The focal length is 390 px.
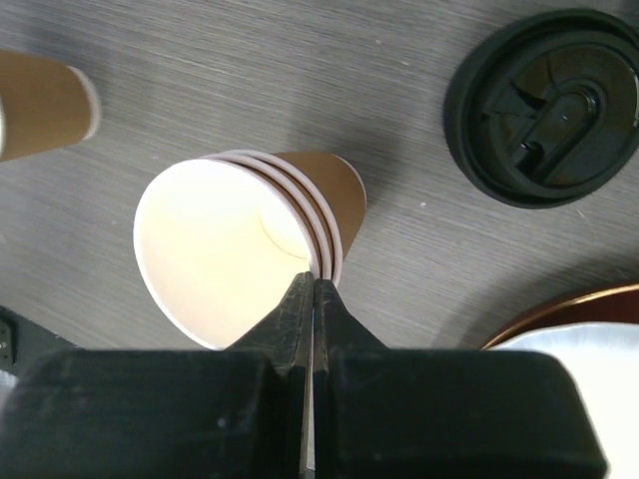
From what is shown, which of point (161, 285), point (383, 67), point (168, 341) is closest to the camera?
point (161, 285)

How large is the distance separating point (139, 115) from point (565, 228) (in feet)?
1.06

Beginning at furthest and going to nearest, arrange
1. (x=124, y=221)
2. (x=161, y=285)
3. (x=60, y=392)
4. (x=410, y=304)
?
1. (x=124, y=221)
2. (x=410, y=304)
3. (x=161, y=285)
4. (x=60, y=392)

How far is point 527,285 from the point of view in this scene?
10.35 inches

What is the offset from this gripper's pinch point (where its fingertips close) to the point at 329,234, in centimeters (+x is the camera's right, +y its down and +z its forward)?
(0.6, -2.0, 0.6)

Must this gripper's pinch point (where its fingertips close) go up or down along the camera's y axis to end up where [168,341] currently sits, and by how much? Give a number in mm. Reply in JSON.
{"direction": "down", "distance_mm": 86}

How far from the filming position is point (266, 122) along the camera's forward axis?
0.28 meters

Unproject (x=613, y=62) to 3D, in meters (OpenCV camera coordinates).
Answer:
(0.122, -0.074, 0.161)

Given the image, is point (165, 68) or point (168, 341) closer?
point (165, 68)

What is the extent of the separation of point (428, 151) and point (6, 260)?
1.527 feet

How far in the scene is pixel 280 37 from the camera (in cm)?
26.1

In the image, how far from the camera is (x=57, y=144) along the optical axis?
0.998 feet

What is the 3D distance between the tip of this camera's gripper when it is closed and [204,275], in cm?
7.1

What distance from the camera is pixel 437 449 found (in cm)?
3.0

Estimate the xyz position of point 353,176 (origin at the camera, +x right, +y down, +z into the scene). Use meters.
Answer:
(0.022, -0.042, 0.259)

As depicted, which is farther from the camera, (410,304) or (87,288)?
(87,288)

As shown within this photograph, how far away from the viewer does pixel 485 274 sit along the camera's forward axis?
27.0 cm

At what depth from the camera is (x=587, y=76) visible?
0.16m

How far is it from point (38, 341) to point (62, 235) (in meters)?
0.16

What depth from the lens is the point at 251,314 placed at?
19.4 cm

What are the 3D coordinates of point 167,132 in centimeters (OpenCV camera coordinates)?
(-12.4, -8.6, 31.3)

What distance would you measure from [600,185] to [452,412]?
199 mm

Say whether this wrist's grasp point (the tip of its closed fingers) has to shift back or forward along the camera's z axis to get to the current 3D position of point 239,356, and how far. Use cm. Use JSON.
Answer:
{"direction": "back", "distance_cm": 11.4}

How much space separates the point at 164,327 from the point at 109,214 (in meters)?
0.12

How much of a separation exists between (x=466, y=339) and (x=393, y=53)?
206 mm

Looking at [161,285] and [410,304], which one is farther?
[410,304]

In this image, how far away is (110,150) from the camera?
1.104 ft
